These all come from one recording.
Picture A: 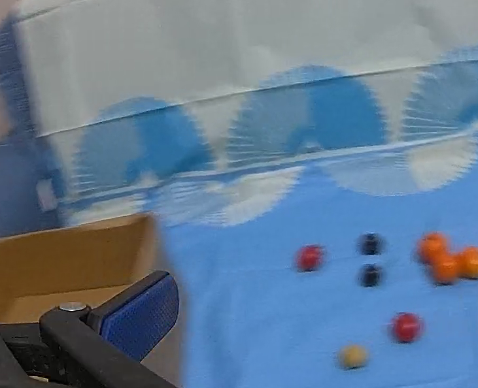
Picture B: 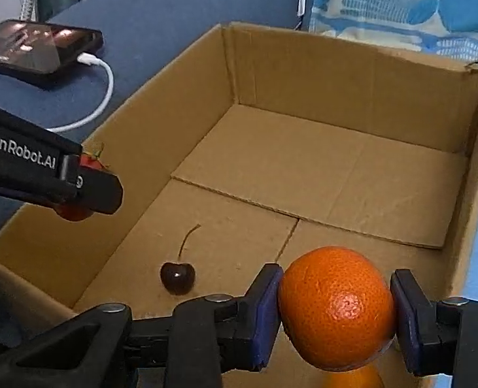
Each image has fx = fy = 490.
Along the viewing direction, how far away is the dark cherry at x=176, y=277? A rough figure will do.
About 14 inches.
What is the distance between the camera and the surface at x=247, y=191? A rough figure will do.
About 18 inches.
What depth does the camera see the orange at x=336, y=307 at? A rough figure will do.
About 5 inches.
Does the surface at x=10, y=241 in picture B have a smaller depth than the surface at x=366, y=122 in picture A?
Yep.
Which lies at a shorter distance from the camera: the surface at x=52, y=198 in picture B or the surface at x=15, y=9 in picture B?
The surface at x=52, y=198 in picture B.
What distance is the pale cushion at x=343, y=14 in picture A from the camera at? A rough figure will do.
About 29 inches.
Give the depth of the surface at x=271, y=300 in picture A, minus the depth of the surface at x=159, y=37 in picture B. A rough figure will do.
5 inches.
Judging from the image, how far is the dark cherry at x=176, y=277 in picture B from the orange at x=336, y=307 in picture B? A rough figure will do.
About 10 inches.
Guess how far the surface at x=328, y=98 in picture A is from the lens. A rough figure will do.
About 30 inches.
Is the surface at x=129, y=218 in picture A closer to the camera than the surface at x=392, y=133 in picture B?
Nope.
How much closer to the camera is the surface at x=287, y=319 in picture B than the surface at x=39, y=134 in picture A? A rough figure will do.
29 inches.
